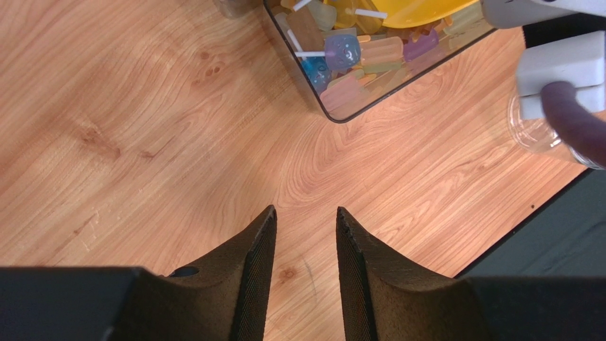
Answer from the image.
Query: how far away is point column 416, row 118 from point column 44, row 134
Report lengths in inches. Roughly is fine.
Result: 10
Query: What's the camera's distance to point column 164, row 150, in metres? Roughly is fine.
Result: 0.21
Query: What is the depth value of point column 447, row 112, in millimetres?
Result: 242
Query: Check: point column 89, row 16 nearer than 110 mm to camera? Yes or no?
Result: no
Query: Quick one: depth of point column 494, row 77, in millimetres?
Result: 241
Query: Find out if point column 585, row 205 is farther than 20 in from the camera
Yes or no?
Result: no
